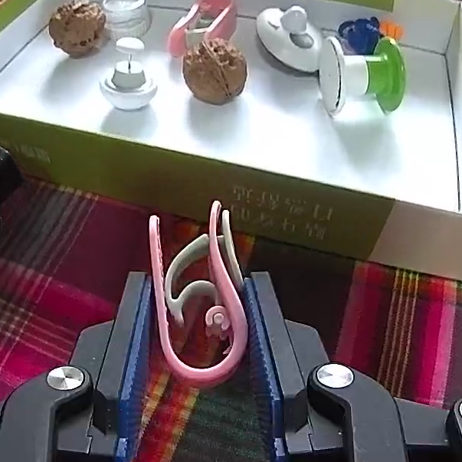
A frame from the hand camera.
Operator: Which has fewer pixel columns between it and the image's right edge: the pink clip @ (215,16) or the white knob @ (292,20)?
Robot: the white knob
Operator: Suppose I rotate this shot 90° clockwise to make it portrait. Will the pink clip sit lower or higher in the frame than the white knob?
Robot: higher
